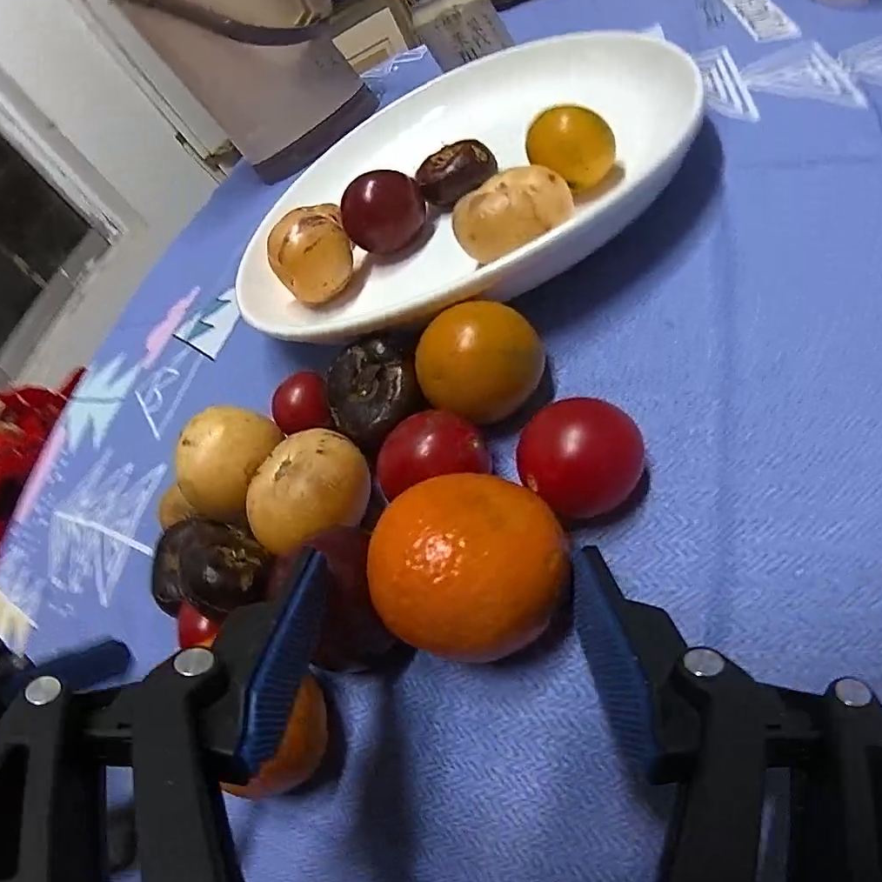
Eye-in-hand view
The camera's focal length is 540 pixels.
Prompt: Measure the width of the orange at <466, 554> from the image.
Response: 4.4 cm.

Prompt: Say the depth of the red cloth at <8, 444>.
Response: 62.3 cm.

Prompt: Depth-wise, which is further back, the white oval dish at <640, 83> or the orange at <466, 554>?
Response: The white oval dish.

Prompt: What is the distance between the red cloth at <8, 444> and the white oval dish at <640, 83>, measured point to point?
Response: 90.2 cm.

